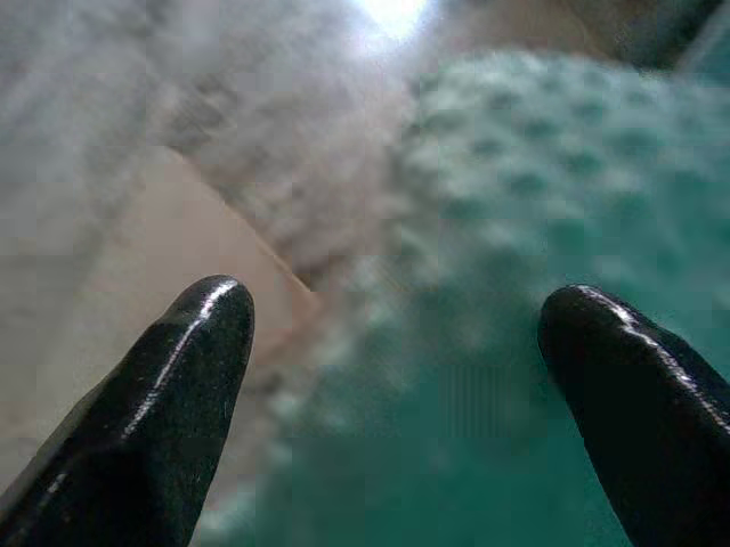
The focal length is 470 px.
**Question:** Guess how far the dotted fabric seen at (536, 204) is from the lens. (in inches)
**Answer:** 4.7 in.

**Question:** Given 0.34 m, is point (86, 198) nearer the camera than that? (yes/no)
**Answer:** No.

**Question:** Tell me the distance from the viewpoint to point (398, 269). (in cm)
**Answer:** 11.4 cm.

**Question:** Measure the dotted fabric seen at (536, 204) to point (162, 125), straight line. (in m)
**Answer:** 0.719 m.

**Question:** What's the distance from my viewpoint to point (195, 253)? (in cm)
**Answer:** 60.7 cm.

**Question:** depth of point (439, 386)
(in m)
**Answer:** 0.099 m.

